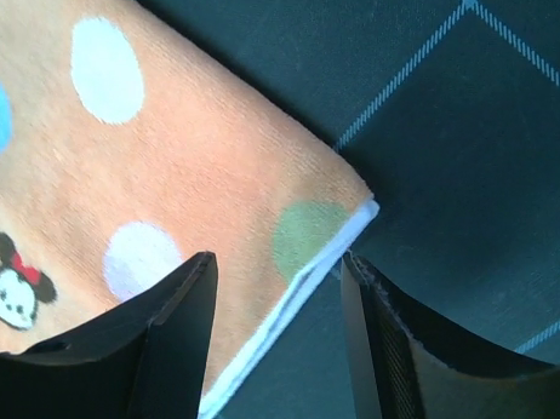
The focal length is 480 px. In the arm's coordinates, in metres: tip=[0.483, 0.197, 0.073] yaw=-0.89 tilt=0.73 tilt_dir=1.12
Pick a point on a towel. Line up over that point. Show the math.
Towel: pixel (80, 151)
Spot straight below the gripper: (315, 229)
Error right in the picture ~ -0.119 m
Error up in the picture ~ 0.024 m
Picture right, in the arm's axes = (cos(yaw), sin(yaw)) = (cos(-0.89), sin(-0.89)) = (0.629, -0.777)
Picture up, in the arm's axes = (-sin(yaw), cos(yaw)) = (0.777, 0.629)
Move = error right * picture right + error up * picture up = -0.119 * (0.629, -0.777) + 0.024 * (0.777, 0.629) = (-0.056, 0.108) m
New position = tip + move = (0.483, 0.197) + (-0.056, 0.108) = (0.427, 0.305) m
Length of the move = sqrt((-0.056)**2 + 0.108**2) = 0.122 m
Lined up before the move (within 0.02 m)? 0.122 >= 0.02, so no
